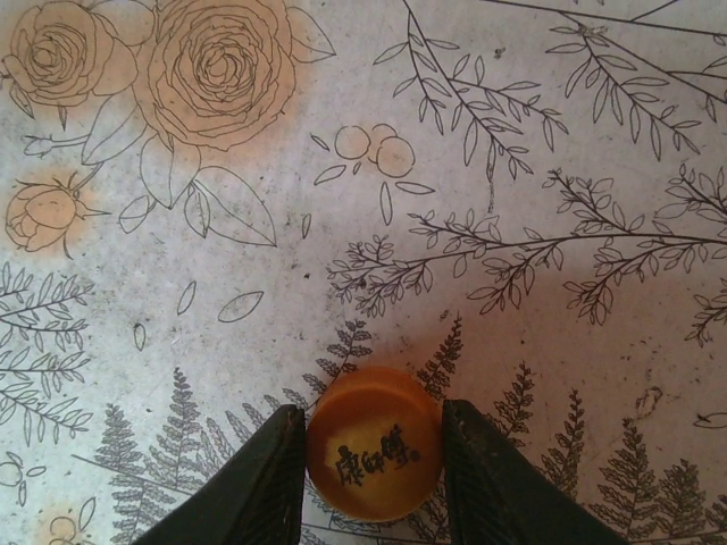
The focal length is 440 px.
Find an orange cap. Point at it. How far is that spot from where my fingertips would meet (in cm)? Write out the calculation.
Where the fingertips would meet: pixel (374, 424), depth ≈ 9.6 cm
Orange cap: pixel (375, 428), depth ≈ 8.9 cm
Forward = object depth - fingertip depth = 8.9 - 9.6 = -0.7 cm
Right of the fingertips ≈ 0.0 cm
Down from the fingertips ≈ -0.2 cm
Distance = sqrt(forward^2 + right^2 + down^2) = sqrt((-0.7)^2 + 0.0^2 + (-0.2)^2) = 0.7 cm
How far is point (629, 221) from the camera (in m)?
0.096
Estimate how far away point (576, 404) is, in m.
0.097
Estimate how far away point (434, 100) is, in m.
0.100
